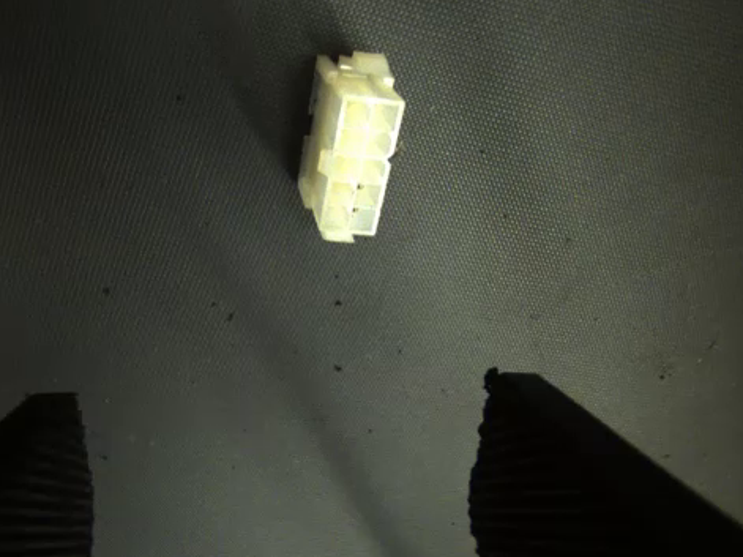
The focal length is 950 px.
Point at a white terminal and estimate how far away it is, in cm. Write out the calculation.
Location: (352, 145)
Opposite edges: (336, 242), (365, 52)
Size in the image = √((365 − 336)² + (242 − 52)²) = 192 px
Actual size ≈ 3.4 cm
Depth = focal length × actual size / size in the image = 950 × 3.4 / 192 = 16.8 cm
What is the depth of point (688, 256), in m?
0.201
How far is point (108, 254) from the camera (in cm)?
18.8
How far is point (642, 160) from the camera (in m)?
0.188
